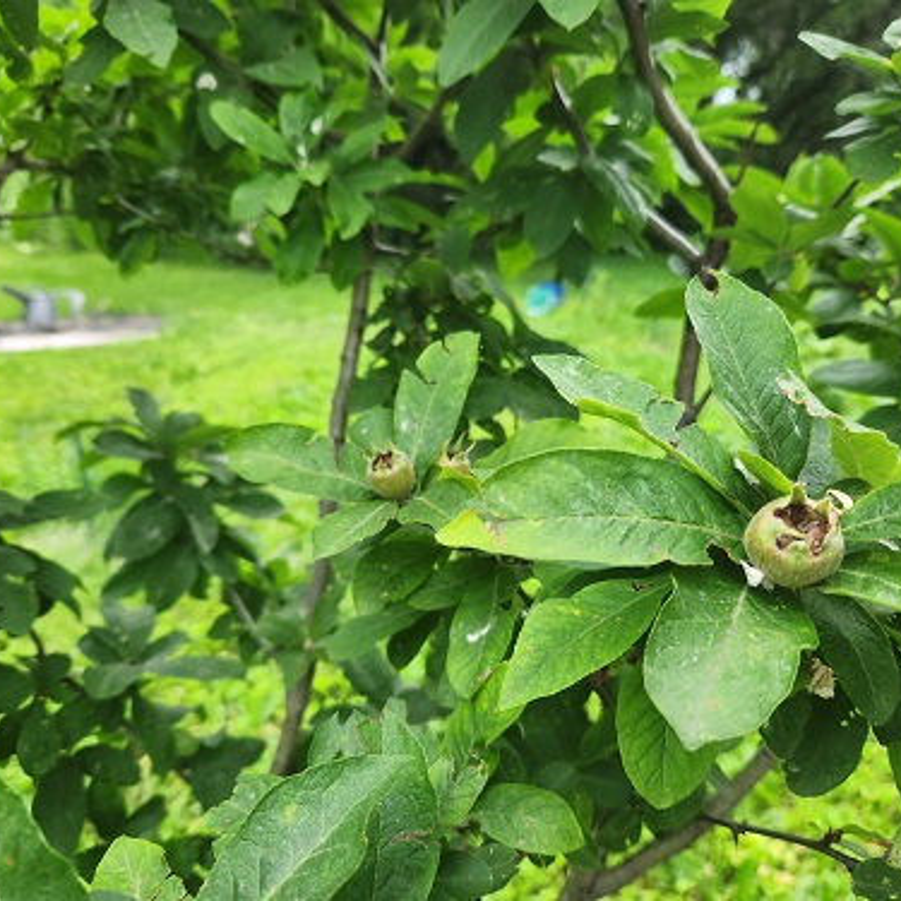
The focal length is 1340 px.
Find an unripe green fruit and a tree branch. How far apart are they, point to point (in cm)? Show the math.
Unripe green fruit: at (796, 539), depth ≈ 39.1 cm
Tree branch: at (325, 508), depth ≈ 86.2 cm
Offset in the image plane ≈ 18.2 cm
Depth offset = 86.2 - 39.1 = 47.1 cm
Total distance = √(offset in the image plane² + depth offset²) = √(18.2² + 47.1²) = 50.5 cm
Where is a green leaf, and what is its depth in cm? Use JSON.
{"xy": [597, 512], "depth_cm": 40.8}
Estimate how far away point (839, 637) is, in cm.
43.2
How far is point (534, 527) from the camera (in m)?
0.40
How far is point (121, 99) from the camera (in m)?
1.01
